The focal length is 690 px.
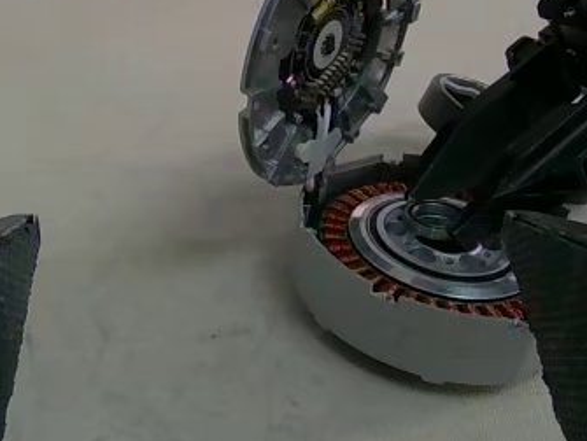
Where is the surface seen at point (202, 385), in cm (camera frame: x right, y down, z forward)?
(-2.6, 4.7, 19.5)

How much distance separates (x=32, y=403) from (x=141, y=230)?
0.09 m

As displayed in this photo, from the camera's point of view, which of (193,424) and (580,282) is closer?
(580,282)

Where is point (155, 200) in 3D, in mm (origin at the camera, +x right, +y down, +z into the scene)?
(-55, -8, 269)

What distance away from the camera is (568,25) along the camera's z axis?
225mm

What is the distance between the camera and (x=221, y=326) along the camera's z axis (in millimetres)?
216

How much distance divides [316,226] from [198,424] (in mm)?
78

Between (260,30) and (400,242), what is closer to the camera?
(260,30)

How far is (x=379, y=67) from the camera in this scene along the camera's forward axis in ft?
0.73

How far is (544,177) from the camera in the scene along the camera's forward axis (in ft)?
0.69

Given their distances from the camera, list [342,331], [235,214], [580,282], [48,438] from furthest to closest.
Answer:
[235,214] > [342,331] > [48,438] > [580,282]

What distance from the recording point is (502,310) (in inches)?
8.03

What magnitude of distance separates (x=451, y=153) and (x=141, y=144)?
140 millimetres

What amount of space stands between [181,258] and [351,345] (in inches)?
2.62

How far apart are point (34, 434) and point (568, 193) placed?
0.17m

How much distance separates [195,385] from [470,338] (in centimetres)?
7.8

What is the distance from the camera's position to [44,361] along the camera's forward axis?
0.19 meters

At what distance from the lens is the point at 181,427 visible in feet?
0.60

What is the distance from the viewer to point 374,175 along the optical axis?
0.838ft

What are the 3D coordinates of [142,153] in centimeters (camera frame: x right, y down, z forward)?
(-6.7, -3.0, 29.8)

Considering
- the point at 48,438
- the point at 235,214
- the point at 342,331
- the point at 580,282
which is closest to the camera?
the point at 580,282

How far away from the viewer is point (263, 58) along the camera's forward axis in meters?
0.18

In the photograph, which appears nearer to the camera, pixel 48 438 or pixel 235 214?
pixel 48 438
